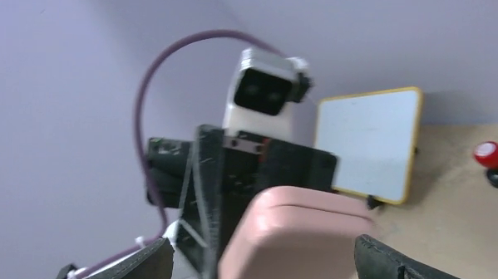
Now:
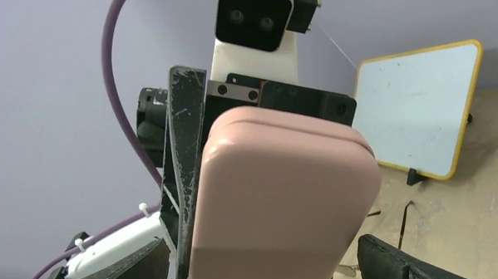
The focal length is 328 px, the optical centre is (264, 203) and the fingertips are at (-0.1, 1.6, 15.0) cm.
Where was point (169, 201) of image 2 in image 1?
[185, 232]
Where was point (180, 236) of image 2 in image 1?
[208, 262]
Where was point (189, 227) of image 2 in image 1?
[217, 255]
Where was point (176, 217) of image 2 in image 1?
[196, 247]
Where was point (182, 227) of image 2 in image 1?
[209, 256]
